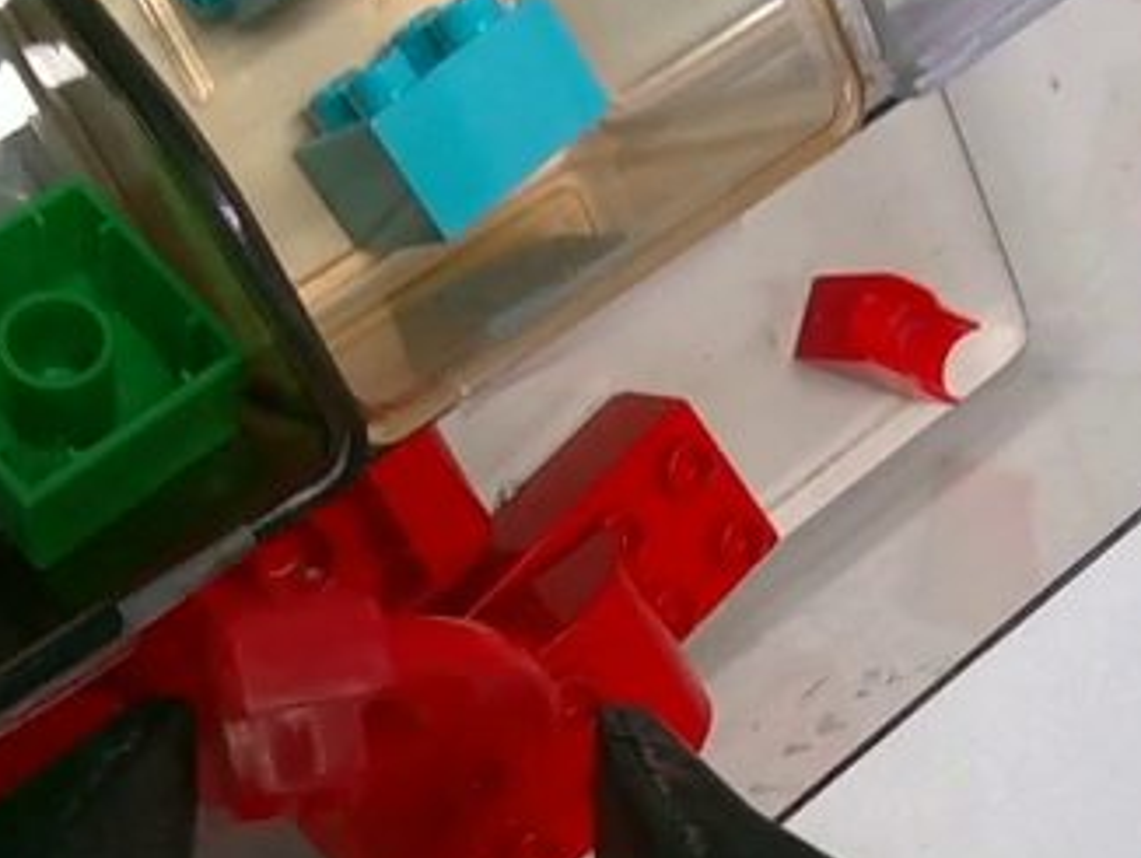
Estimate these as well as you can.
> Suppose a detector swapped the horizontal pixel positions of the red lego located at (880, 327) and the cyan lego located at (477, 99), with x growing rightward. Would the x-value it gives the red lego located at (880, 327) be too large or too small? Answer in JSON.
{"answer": "too small"}
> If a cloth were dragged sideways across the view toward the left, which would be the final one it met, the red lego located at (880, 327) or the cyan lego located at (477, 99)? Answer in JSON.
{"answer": "the cyan lego"}
